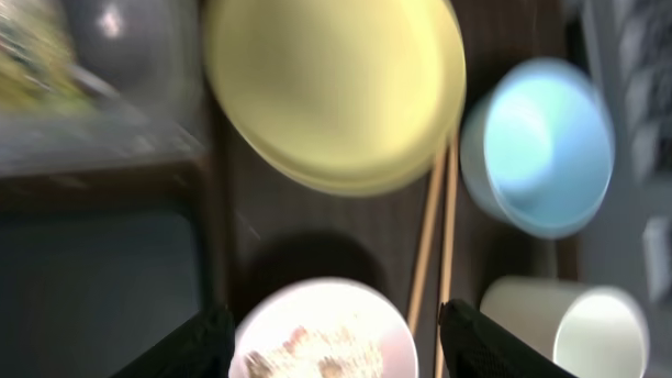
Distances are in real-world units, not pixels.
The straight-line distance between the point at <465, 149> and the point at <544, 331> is 5.3 inches.
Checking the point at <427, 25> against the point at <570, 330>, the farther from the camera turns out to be the point at <427, 25>.
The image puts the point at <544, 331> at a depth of 8.5 inches.
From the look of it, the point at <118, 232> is 8.6 inches from the camera.
